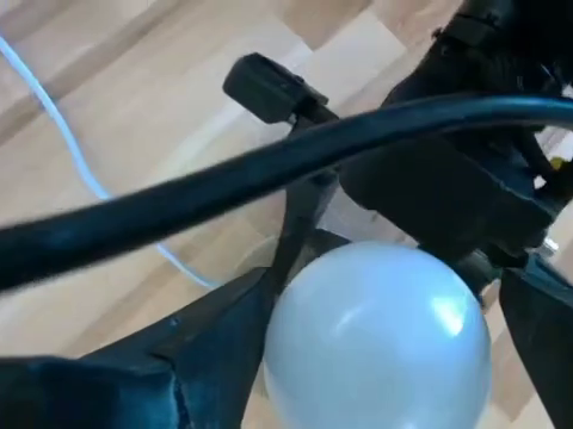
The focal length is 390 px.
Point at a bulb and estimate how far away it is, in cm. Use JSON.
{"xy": [377, 344], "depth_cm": 8.3}
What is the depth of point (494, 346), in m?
0.264
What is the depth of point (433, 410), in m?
0.082
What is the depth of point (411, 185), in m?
0.114
